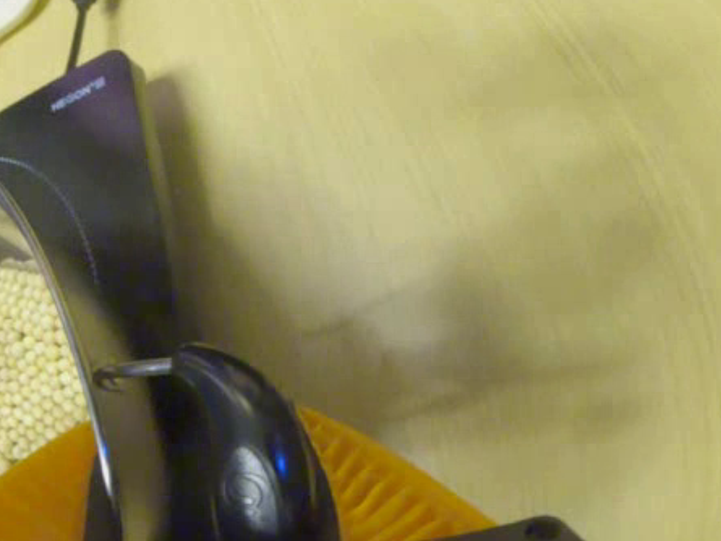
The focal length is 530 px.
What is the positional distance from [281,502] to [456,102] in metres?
0.216

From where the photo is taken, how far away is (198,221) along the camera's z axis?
0.258 meters

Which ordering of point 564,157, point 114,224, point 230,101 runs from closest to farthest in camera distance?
point 114,224 → point 564,157 → point 230,101

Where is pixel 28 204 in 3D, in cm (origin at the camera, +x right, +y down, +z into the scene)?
(-15.6, -3.3, 20.8)

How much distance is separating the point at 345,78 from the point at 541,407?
0.677ft

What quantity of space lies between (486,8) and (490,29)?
16 mm

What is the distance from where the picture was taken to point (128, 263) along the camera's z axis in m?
0.199

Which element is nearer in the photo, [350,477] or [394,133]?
[350,477]

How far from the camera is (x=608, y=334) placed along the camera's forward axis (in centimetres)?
21.9

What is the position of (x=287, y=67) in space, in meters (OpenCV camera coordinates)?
(-0.035, -0.126, 0.263)

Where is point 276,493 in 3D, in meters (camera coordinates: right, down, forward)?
(-0.015, 0.055, 0.103)

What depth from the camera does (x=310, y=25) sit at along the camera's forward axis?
265 mm

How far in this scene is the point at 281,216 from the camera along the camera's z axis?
0.252 meters

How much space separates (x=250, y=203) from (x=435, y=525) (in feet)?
0.660

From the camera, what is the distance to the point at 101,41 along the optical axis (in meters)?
0.290

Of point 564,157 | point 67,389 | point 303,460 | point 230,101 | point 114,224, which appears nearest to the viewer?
point 303,460

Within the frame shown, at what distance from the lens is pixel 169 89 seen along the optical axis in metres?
0.274

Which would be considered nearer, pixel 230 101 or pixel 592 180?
pixel 592 180

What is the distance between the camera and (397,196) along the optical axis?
24.4 centimetres

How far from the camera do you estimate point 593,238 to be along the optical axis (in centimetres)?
22.5

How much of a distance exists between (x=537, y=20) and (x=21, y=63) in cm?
35.8

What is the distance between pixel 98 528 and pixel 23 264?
15.3 cm
